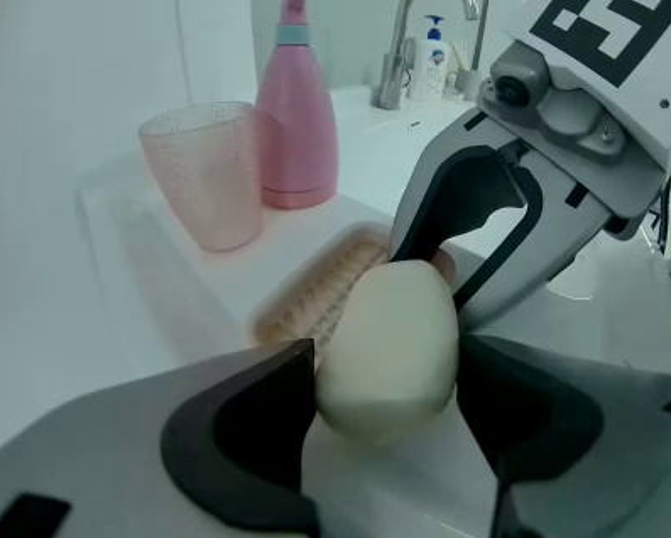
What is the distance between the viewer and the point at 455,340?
0.290 ft

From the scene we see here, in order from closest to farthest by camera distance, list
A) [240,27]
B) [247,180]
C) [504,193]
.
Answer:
[504,193] → [247,180] → [240,27]

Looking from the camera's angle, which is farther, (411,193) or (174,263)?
(174,263)

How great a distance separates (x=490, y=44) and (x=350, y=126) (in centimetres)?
155.3

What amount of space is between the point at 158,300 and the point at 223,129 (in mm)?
115

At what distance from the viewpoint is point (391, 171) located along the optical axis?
28.6 centimetres

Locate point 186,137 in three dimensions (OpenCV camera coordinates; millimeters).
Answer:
(-79, -63, 115)

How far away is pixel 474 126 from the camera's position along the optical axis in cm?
11.2

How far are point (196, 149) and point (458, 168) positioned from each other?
0.142 metres

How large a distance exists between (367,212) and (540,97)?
0.545 ft

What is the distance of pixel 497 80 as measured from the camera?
76 mm

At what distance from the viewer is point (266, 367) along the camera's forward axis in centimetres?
6.9

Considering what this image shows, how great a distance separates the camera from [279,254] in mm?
189

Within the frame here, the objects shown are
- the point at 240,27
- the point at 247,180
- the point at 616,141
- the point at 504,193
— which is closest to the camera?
the point at 616,141

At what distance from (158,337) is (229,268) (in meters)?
0.063

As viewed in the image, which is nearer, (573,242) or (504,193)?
(573,242)

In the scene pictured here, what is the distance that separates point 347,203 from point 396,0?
2.488 ft

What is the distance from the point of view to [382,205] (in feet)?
0.774

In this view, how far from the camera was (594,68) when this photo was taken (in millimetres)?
43

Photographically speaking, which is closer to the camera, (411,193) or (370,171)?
(411,193)

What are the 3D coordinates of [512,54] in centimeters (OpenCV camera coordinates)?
(7.2, -8.8, 6.7)

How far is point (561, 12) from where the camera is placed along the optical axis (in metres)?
0.042

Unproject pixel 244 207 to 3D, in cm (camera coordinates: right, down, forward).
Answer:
(-6.3, -4.0, 17.2)
